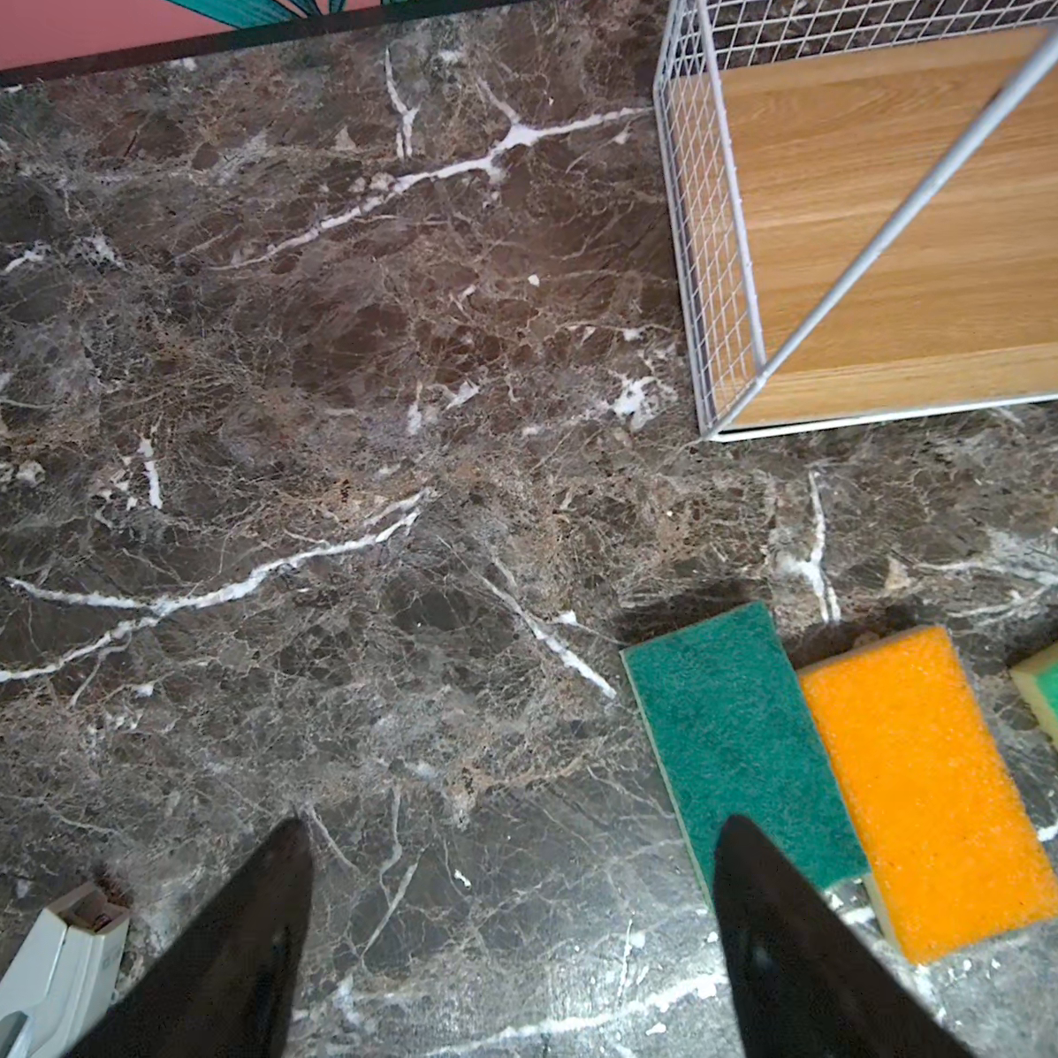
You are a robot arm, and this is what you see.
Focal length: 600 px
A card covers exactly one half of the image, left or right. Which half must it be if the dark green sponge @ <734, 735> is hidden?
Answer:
Right
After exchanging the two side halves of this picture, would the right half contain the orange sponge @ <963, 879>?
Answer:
No
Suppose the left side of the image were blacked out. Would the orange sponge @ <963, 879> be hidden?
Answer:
No
